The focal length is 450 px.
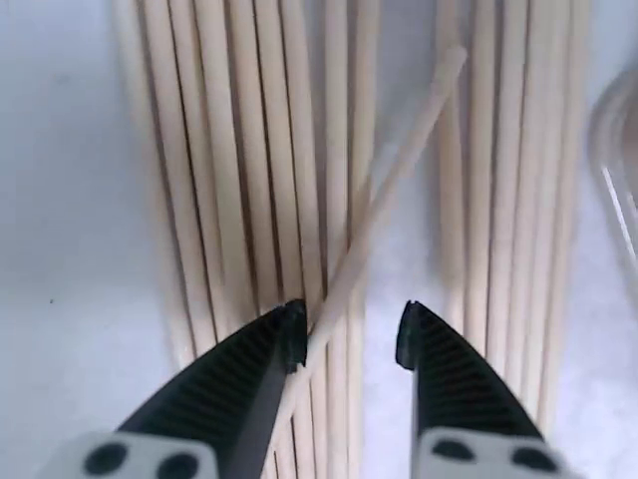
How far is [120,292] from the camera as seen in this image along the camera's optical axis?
0.453 ft

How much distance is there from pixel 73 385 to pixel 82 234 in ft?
0.16

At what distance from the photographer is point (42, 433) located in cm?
14.6

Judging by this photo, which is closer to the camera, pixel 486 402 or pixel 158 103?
pixel 486 402

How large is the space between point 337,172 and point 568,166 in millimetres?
77

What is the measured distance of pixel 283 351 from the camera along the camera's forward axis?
12.0 centimetres

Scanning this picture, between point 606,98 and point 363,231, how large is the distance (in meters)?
0.09

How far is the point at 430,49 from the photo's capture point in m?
0.13

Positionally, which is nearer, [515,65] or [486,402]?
[486,402]

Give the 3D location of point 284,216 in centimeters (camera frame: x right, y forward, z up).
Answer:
(-0.9, 13.6, 0.5)

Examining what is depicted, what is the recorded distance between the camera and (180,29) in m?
0.12

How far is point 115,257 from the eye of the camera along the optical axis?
13.5cm

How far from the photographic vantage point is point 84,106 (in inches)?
4.85

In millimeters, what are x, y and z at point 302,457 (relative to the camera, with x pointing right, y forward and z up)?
(-4, 159, -79)

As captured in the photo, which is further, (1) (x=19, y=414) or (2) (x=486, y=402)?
(1) (x=19, y=414)

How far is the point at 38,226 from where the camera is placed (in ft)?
0.43

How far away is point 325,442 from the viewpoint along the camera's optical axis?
6.31 inches

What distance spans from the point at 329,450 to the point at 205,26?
0.465 feet

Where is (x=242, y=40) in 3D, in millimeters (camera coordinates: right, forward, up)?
(-19, 120, 51)

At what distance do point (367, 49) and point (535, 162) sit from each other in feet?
0.22
